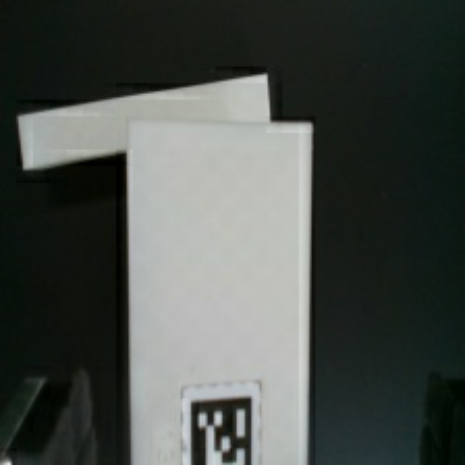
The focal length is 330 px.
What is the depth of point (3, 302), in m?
0.248
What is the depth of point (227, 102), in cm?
23.7
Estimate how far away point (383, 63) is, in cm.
27.3
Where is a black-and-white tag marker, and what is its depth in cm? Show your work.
Position in the image: (221, 422)
Edge pixels: (183, 423), (258, 423)
Size in pixels = 258 - 183 = 75 px
Real size: about 2.4 cm
Depth = focal length * real size / size in pixels = 330 * 2.4 / 75 = 10.6 cm
